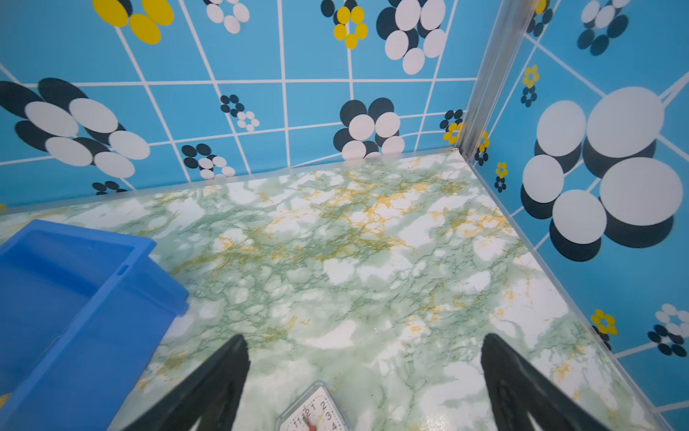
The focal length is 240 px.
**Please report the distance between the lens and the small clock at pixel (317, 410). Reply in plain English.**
Depth: 0.245 m.

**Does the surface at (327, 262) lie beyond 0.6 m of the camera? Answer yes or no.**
no

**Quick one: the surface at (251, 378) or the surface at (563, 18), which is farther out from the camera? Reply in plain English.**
the surface at (563, 18)

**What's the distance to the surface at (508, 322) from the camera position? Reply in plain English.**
It's 0.325 m away.

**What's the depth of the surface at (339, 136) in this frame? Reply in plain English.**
It's about 0.493 m away.

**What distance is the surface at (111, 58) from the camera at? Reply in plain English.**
Its depth is about 0.338 m.

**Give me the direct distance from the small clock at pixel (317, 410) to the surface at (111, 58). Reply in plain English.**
Around 0.502 m, point to point.

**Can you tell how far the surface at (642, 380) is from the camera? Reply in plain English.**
About 0.307 m from the camera.

